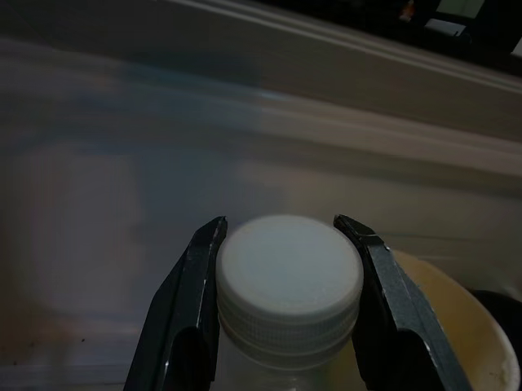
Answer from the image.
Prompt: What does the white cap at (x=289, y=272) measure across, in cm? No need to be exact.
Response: 3 cm.

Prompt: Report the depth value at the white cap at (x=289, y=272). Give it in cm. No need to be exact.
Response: 7 cm.

